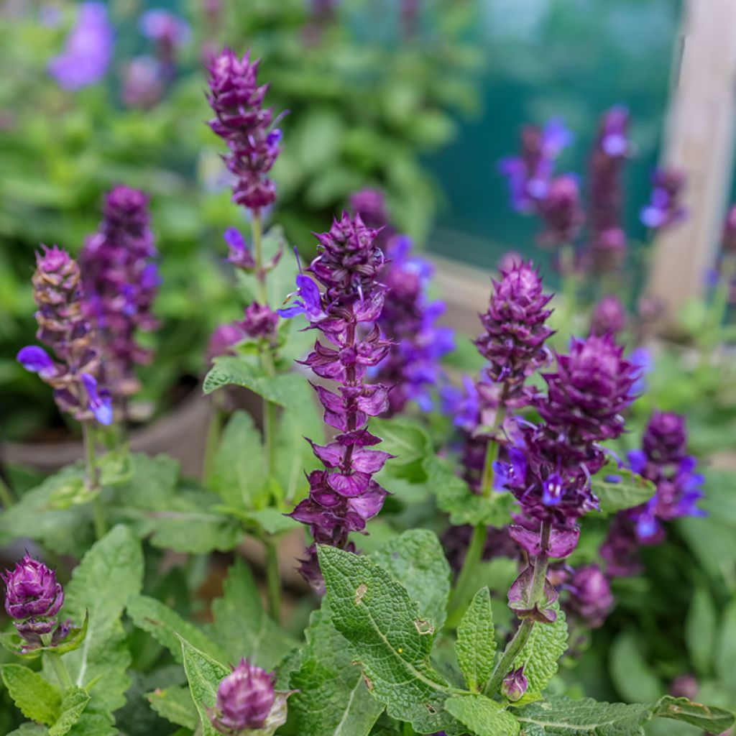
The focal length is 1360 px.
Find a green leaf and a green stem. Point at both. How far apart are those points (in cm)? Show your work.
Green leaf: at (105, 613), depth ≈ 37.1 cm
Green stem: at (479, 530), depth ≈ 38.7 cm
Gap in the image plane ≈ 10.5 cm
Depth gap = 38.7 − 37.1 = 1.6 cm
Total distance = √(gap in the image plane² + depth gap²) = √(10.5² + 1.6²) = 10.6 cm
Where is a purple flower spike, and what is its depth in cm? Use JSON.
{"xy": [351, 397], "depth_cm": 31.7}
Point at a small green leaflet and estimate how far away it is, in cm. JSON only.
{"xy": [476, 641], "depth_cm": 32.8}
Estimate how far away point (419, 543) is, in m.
0.36
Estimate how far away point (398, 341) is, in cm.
44.0
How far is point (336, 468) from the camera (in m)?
0.33
